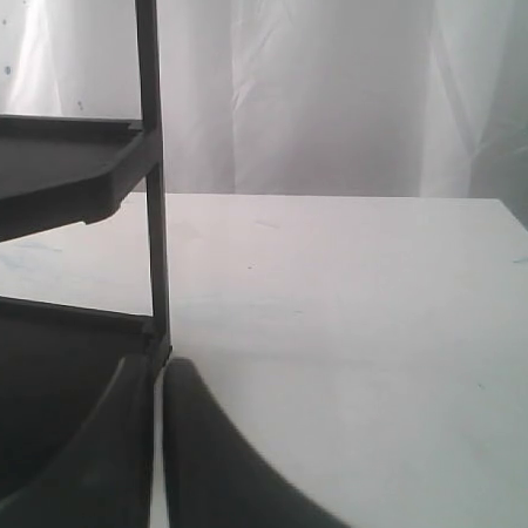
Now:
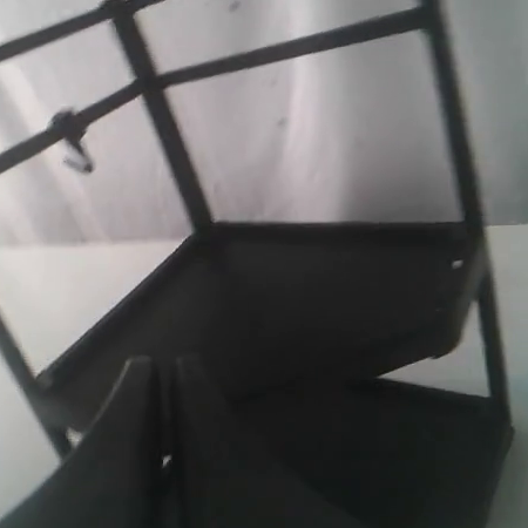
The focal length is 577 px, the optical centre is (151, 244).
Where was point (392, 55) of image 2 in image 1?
[113, 9]
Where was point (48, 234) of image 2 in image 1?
out of view
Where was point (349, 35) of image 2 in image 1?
out of view
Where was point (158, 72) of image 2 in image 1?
out of view
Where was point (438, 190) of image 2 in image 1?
hidden
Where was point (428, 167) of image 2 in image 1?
hidden
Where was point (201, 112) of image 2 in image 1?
out of view
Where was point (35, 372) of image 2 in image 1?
out of view
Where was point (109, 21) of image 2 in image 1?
out of view
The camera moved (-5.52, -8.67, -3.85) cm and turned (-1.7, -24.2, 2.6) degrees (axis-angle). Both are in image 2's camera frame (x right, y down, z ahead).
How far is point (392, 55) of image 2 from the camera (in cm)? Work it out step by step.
In image 1: (113, 9)
Lens distortion: small
Corrected for the turn = (113, 9) rotated by (1.7, 24.2, -2.6) degrees = (355, -30)
Shift in y = -30 - 55 = -85 px
Pixels from centre = -30 - 244 = -274 px
Depth = (focal length · move down - pixels from centre · move ahead) / shift = (577 · (-8.67) - (-274) · (-3.85)) / (-85) = (-5002.59 - 1054.9) / (-85) = -6057.49 / (-85) = 71.3 cm
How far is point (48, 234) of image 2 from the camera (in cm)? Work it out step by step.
In image 1: out of view, so can't triangulate
Depth ≈ 116.7 cm
